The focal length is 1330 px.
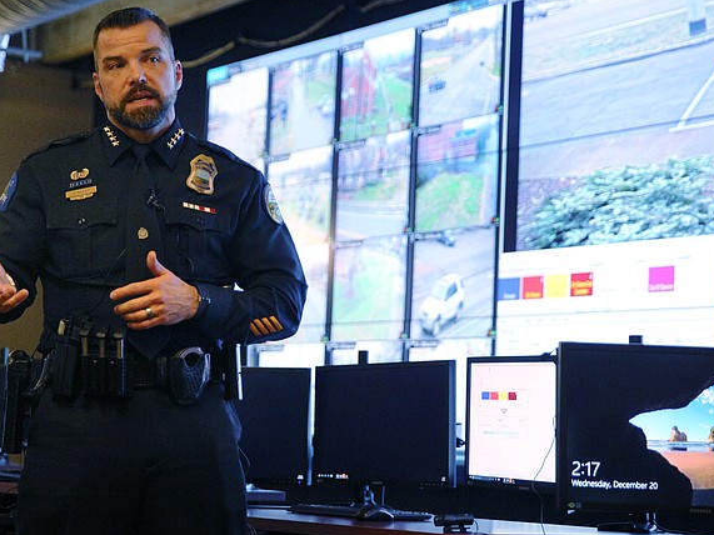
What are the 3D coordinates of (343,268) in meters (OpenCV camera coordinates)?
(-0.06, 0.00, 5.86)

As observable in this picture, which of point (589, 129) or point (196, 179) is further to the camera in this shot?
point (589, 129)

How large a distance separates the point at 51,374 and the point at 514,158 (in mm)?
3120

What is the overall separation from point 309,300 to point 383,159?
0.76 m

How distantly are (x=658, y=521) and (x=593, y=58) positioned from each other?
1.75 metres

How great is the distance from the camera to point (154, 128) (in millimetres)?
2410

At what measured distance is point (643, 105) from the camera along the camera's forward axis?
466 cm

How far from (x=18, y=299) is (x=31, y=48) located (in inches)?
238

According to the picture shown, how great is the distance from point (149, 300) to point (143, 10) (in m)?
0.63

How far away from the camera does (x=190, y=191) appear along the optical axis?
242 centimetres

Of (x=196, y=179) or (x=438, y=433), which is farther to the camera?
(x=438, y=433)

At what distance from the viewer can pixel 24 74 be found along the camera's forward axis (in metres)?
7.83

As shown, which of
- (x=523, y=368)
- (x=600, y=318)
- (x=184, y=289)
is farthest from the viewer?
(x=600, y=318)

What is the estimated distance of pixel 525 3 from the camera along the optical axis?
5.11 m

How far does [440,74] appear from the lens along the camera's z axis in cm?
544

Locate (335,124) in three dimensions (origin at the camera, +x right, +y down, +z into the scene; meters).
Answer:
(-0.09, -0.64, 5.93)

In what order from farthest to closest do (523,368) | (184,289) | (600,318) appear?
(600,318) > (523,368) > (184,289)

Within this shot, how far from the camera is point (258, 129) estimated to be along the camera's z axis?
637cm

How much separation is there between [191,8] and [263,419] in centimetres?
305

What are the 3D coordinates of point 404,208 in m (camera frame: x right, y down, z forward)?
(0.20, -0.25, 5.57)

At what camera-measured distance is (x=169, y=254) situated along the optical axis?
236 centimetres

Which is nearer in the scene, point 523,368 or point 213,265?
point 213,265

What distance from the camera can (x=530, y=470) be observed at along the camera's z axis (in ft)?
12.1
